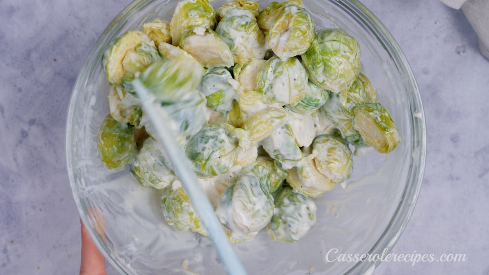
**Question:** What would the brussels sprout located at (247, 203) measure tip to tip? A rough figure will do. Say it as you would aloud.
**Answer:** forty-six millimetres

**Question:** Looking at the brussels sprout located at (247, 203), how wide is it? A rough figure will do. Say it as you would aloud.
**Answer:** thirty-one millimetres

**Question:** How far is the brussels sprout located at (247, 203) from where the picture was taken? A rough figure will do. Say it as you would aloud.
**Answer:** three hundred sixty-seven millimetres

